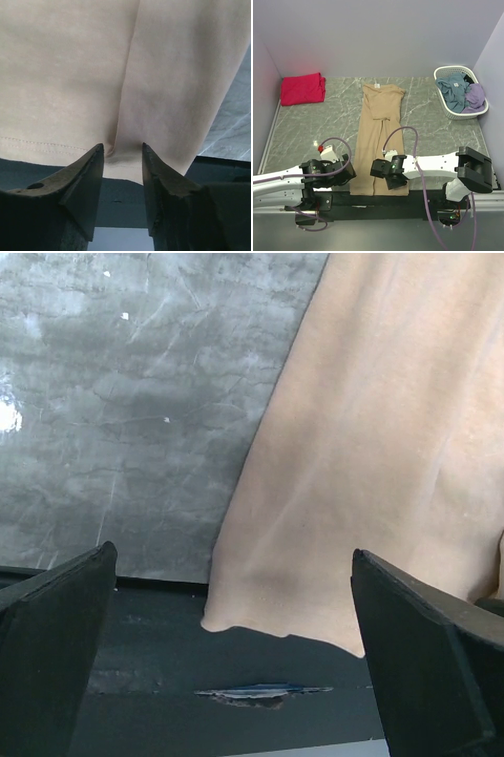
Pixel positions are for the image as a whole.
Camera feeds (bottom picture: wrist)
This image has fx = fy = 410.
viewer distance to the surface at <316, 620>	0.238 m
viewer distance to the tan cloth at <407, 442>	0.229 m
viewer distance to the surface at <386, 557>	0.251 m
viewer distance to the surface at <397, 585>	0.106 m
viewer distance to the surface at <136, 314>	0.163 m
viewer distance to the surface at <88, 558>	0.127 m
